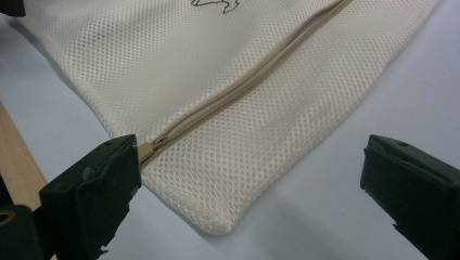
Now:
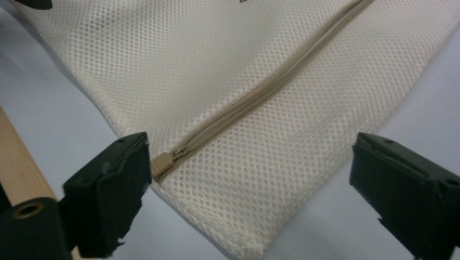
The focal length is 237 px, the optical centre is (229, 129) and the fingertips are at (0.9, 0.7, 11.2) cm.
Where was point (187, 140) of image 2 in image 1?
[166, 131]
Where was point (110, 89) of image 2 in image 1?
[103, 92]
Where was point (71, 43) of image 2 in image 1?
[70, 54]
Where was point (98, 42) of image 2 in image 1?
[94, 52]
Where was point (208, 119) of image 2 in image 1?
[187, 113]
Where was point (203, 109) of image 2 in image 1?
[183, 105]
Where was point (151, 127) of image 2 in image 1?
[137, 123]
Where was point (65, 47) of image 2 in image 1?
[65, 57]
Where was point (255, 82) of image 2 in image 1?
[231, 80]
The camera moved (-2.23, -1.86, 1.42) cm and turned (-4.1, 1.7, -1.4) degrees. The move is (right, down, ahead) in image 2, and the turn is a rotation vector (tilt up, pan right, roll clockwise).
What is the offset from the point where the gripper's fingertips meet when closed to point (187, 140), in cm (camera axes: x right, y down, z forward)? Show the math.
Same point in image 1: (166, 131)
Lens distortion: small
Corrected for the turn = (166, 131) rotated by (4.1, -1.7, 1.4) degrees = (158, 112)
Parallax in x = 158 - 187 = -29 px
Pixels from centre = 158 - 229 = -71 px
Depth = (focal length · move right - pixels from centre · move ahead) / parallax = (237 · (-2.23) - (-71) · 1.42) / (-29) = (-528.51 - (-100.82)) / (-29) = -427.69 / (-29) = 14.7 cm
Right of the camera = (x - centre x) · depth / focal length = (187 - 229) · 14.7 / 237 = -2.6 cm
Down from the camera = (y - centre y) · depth / focal length = (140 - 129) · 14.7 / 237 = 0.7 cm
Offset = (right, down, depth) - fingertips = (-2.6, 0.7, 14.7) - (0.9, 0.7, 11.2) = (-3.5, 0.0, 3.5) cm
Would the fingertips close on that exact spot? no
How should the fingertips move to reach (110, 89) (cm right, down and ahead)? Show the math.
Same point in image 1: (103, 92)
Lens distortion: small
Corrected for the turn = (103, 92) rotated by (4.1, -1.7, 1.4) degrees = (93, 70)
Parallax in y = 70 - 89 = -19 px
Pixels from centre = 70 - 129 = -59 px
Depth = (focal length · move down - pixels from centre · move ahead) / parallax = (237 · (-1.86) - (-59) · 1.42) / (-19) = (-440.82 - (-83.78)) / (-19) = -357.04 / (-19) = 18.8 cm
Right of the camera ≈ -9.6 cm
Down from the camera ≈ -3.2 cm
Offset = (right, down, depth) - fingertips = (-9.6, -3.2, 18.8) - (0.9, 0.7, 11.2) = (-10.5, -3.9, 7.6) cm
Would the fingertips close on that exact spot? no
